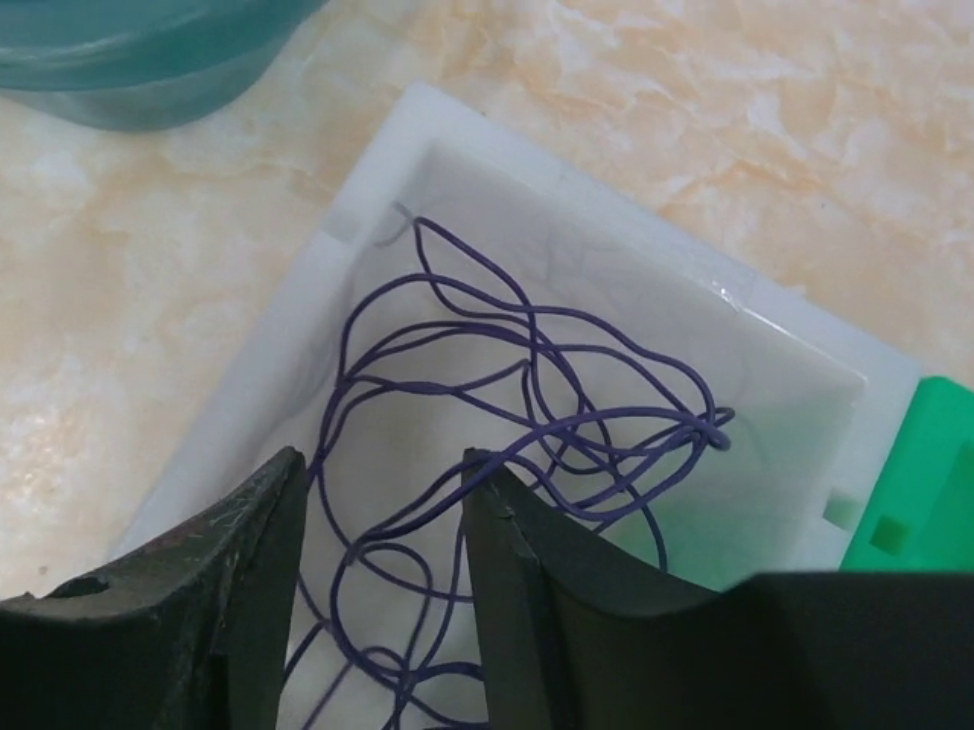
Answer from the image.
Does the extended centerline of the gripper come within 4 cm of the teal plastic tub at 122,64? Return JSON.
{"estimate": false}
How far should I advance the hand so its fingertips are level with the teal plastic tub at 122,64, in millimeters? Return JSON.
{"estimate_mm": 49}
